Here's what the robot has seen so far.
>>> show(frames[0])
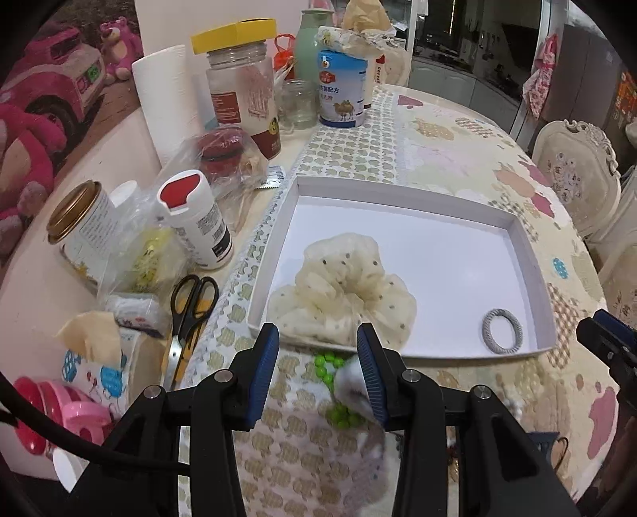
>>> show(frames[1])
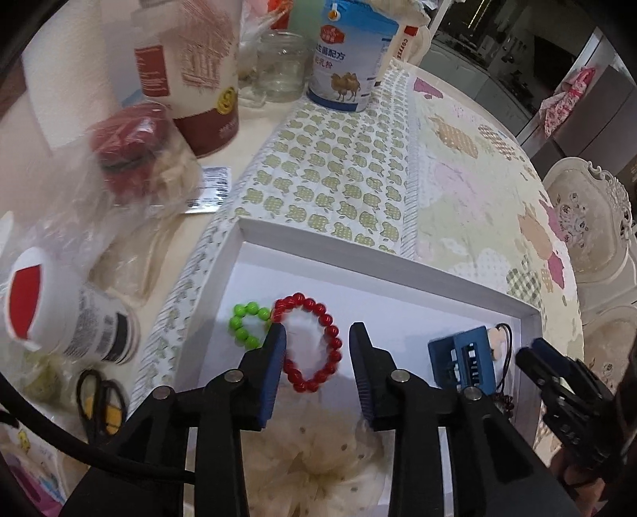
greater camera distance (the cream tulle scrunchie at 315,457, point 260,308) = point 260,308
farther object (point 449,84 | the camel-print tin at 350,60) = point 449,84
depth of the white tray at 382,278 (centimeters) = 20.4
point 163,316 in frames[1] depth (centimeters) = 15.9
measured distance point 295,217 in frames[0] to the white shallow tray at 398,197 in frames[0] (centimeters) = 14.0
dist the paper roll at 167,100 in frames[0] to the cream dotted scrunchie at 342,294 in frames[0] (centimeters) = 33.6
